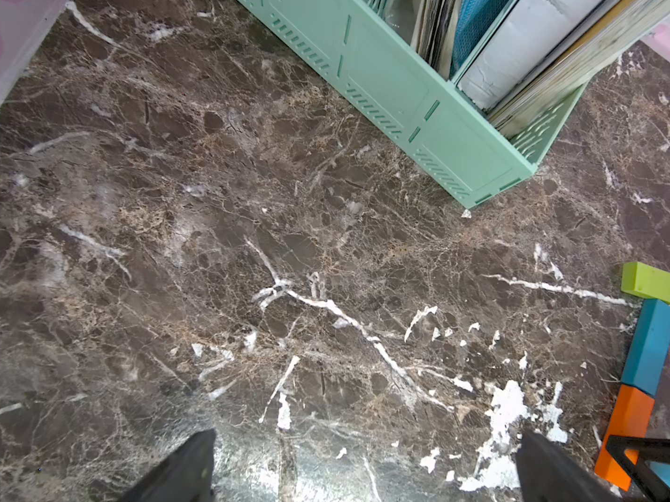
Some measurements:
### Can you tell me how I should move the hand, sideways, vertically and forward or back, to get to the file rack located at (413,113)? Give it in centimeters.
3.8 centimeters right, 8.0 centimeters up and 21.3 centimeters forward

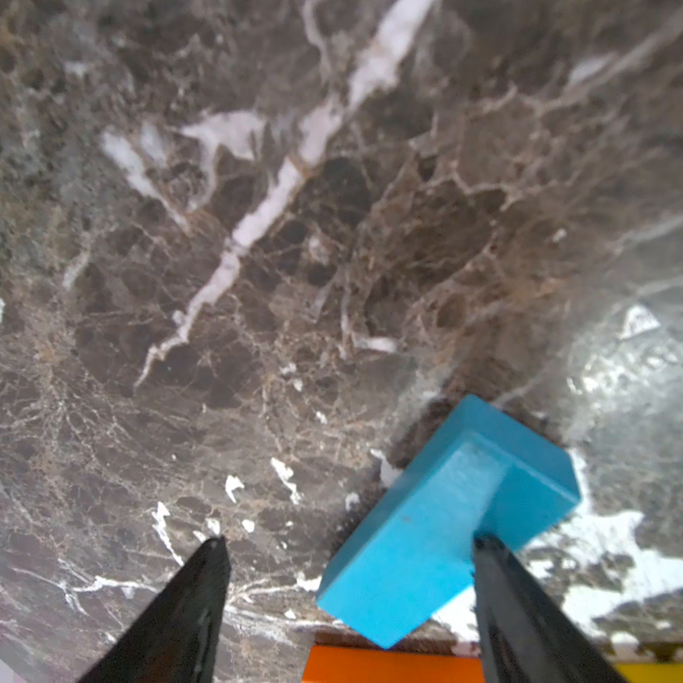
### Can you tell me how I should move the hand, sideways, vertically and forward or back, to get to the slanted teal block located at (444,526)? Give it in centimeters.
2.3 centimeters right, 0.7 centimeters up and 0.4 centimeters forward

